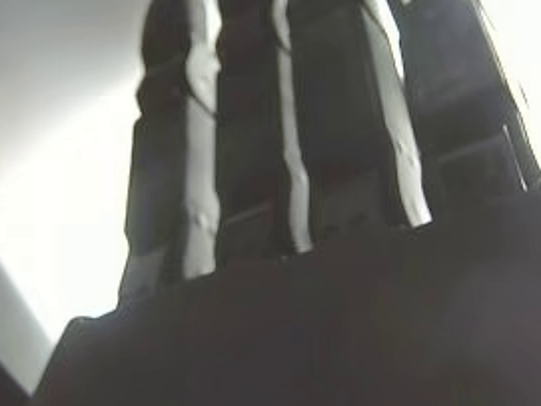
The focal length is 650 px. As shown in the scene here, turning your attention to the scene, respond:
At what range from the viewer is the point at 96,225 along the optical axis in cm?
43.0

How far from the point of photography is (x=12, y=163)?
42.0 centimetres

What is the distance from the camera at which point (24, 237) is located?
1.466 ft

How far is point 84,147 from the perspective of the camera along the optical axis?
1.324ft

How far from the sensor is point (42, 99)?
393 millimetres

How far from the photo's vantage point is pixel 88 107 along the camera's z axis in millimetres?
389

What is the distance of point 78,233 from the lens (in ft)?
1.429

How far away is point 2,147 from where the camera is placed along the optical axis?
0.415 meters
